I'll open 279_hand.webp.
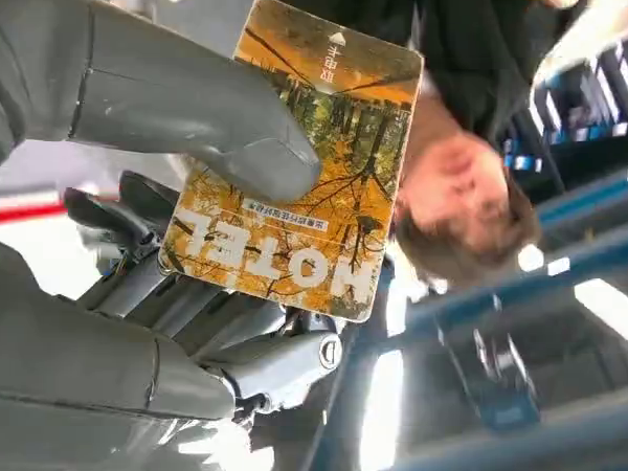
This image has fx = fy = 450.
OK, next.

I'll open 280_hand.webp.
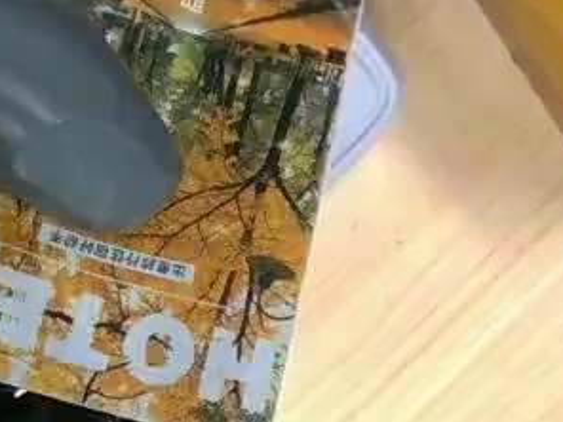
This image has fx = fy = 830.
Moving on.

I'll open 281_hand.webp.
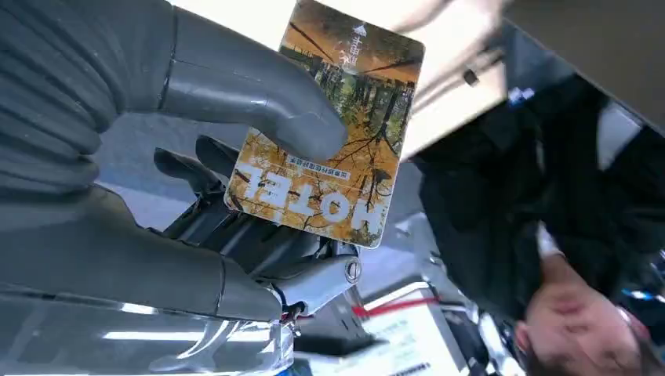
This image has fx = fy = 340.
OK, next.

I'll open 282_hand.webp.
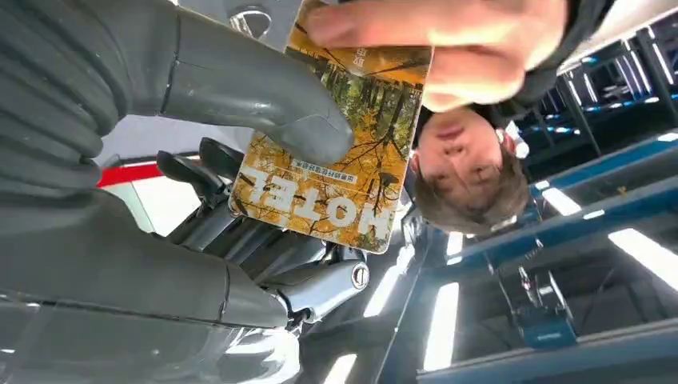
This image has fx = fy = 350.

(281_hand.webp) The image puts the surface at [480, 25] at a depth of 1.3 ft.
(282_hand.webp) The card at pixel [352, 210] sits 0.4 ft from the camera.
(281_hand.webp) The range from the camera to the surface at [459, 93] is 1.7 ft.
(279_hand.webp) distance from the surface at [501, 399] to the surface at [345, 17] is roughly 6.3 ft
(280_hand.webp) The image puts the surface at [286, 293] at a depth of 0.4 ft.
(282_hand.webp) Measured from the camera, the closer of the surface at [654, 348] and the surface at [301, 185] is the surface at [301, 185].
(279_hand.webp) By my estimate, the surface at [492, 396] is 6.8 ft from the camera.
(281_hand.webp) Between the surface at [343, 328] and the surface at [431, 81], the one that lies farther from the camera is the surface at [343, 328].
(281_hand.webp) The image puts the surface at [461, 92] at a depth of 1.7 ft.
